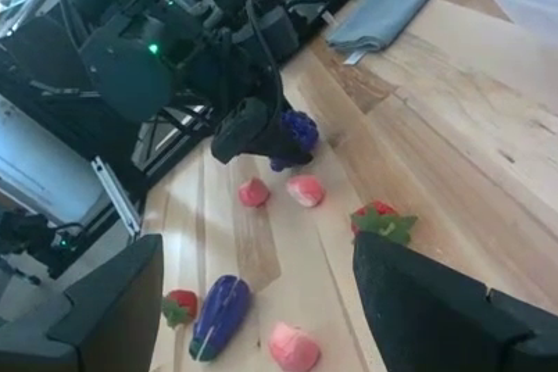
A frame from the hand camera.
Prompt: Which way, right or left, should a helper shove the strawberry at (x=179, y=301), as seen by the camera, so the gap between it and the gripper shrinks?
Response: Right

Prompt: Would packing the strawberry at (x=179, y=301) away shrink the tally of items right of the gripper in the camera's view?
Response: No

